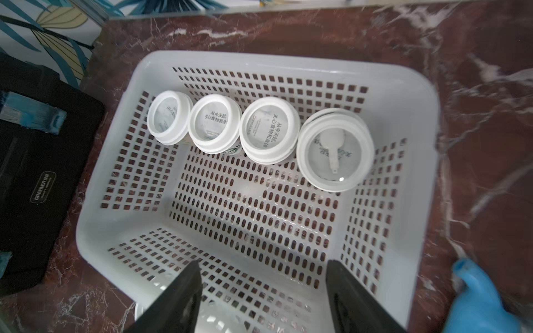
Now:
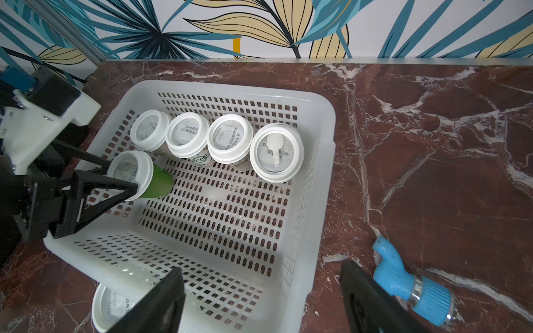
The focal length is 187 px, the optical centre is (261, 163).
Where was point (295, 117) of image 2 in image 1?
[360, 101]
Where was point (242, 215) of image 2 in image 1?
[282, 216]
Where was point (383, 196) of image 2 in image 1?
[473, 204]
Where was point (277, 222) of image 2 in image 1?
[325, 228]
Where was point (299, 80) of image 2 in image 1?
[353, 35]
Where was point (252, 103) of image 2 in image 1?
[299, 81]
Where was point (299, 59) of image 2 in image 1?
[351, 1]
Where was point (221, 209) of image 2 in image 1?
[258, 208]
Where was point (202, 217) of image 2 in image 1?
[236, 216]
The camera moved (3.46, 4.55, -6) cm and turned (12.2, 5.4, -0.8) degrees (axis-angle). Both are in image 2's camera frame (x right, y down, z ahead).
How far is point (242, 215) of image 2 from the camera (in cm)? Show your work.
Match in image 1: (282, 216)
Lens distortion: small
Without the rotation = (282, 216) rotated by (-12.2, -5.4, 0.8) degrees = (264, 262)
Disparity in y = 262 - 215 = 47 px
Pixels from centre = 262 - 163 = 99 px
Depth = (focal length * move down - pixels from centre * move ahead) / disparity = (187 * 4.55 - 99 * (-6)) / 47 = (850.85 - (-594)) / 47 = 1444.85 / 47 = 30.7 cm
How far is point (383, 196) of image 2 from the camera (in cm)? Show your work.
Match in image 1: (473, 204)
Lens distortion: small
Without the rotation = (473, 204) rotated by (-12.2, -5.4, 0.8) degrees = (448, 245)
Disparity in x = 448 - 383 = 65 px
Pixels from centre = 448 - 261 = 187 px
Depth = (focal length * move right - pixels from centre * move ahead) / disparity = (187 * 3.46 - 187 * (-6)) / 65 = (647.02 - (-1122)) / 65 = 1769.02 / 65 = 27.2 cm
